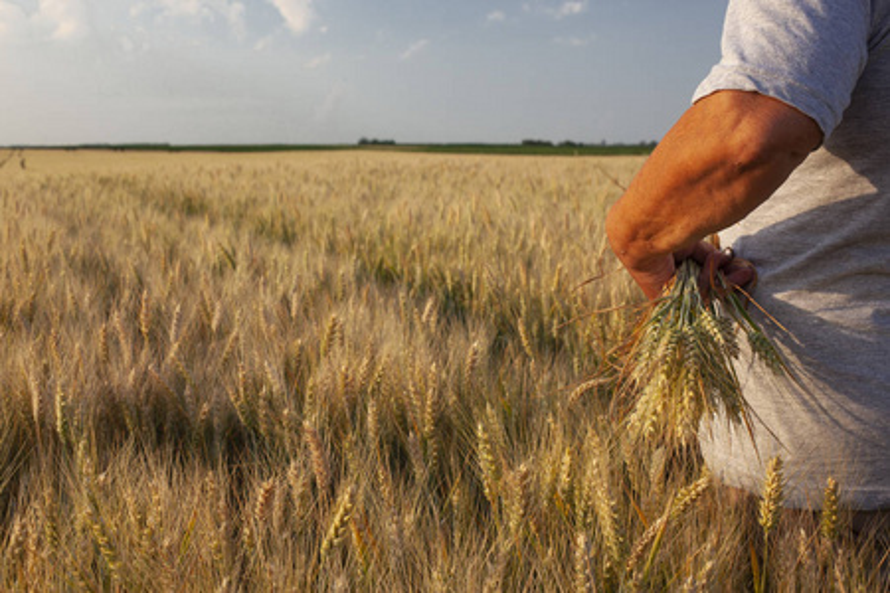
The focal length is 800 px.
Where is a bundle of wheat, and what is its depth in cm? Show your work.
Location: (691, 358)
Edges: (657, 441), (724, 277)
Size in the image = sqrt((724 - 657)^2 + (441 - 277)^2) = 177 px
Real size: about 21.0 cm
Depth = focal length * real size / size in the image = 800 * 21.0 / 177 = 94.9 cm
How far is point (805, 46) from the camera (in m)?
0.78
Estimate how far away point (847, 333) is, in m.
1.05
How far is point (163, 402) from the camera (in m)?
1.38
